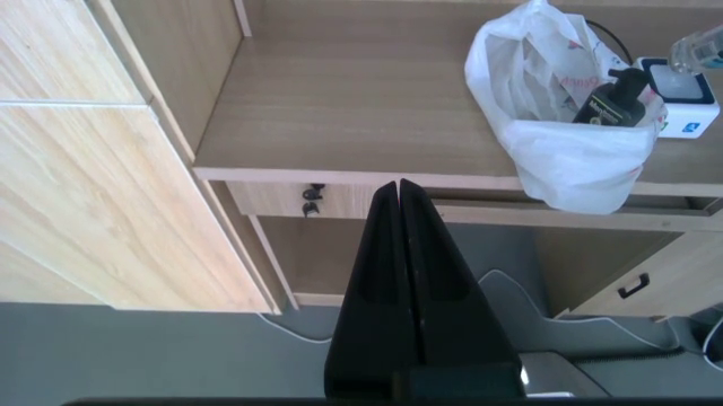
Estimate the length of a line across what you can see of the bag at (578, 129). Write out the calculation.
True size ≈ 34.2 cm
Edge pixels: (481, 28), (631, 185)
Size in pixels = √((631 − 481)² + (185 − 28)²) = 217 px
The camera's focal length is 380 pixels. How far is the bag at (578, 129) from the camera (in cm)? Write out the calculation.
Depth = focal length × true size / size in pixels = 380 × 34.2 / 217 = 59.9 cm
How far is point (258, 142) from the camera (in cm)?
58.4
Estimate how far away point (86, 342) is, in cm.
114.9
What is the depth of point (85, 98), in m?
0.46
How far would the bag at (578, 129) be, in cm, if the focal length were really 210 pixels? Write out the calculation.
Depth = focal length × true size / size in pixels = 210 × 34.2 / 217 = 33.1 cm
